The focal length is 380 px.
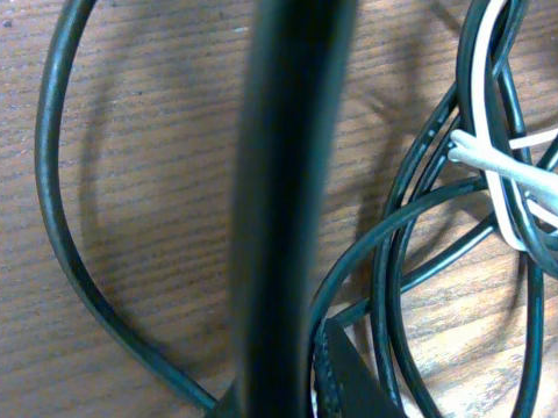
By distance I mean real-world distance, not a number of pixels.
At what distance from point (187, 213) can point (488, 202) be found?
9.8 cm

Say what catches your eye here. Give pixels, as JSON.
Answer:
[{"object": "white cord", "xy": [556, 191]}]

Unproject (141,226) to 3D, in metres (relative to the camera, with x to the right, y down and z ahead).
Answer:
(-0.039, 0.005, 0.110)

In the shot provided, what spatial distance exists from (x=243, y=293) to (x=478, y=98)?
8.3cm

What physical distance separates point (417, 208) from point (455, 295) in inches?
1.47

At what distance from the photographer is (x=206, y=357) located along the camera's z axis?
0.358 ft

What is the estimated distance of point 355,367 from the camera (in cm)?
6.9

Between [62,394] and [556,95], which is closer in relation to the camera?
[62,394]

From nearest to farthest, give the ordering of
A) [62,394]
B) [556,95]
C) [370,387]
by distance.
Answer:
1. [370,387]
2. [62,394]
3. [556,95]

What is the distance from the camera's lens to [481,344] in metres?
0.120

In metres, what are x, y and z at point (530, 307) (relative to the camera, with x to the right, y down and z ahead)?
(0.082, 0.032, 0.117)

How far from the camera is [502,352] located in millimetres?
120

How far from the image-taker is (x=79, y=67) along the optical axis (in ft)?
0.370

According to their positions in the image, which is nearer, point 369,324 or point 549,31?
point 369,324

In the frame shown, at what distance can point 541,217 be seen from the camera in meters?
0.102

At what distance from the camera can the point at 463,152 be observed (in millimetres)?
97

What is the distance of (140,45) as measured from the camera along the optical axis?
0.379 feet
